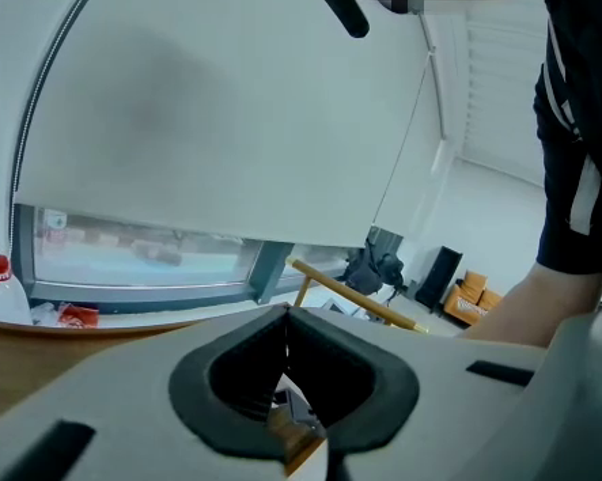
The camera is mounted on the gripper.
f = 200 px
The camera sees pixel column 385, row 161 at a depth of 125.1 cm.
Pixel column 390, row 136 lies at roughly 118.8 cm from the camera.
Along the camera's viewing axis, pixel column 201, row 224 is 51.7 cm out.
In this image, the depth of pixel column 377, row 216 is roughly 150.6 cm.
